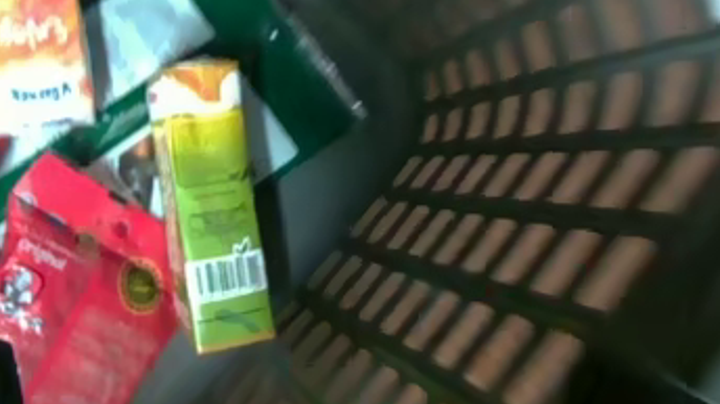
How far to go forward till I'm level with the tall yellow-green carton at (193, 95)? 21.9 centimetres
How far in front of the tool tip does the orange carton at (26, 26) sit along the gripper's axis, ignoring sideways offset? 24.2 centimetres
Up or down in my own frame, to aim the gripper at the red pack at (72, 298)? down
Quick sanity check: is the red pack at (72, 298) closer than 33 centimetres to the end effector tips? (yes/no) yes
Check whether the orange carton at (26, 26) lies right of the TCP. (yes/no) no
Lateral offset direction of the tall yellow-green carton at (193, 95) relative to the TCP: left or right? left
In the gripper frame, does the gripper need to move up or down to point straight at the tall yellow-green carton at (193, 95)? down
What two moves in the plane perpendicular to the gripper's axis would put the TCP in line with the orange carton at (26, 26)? 12.5 centimetres left, then 2.2 centimetres down
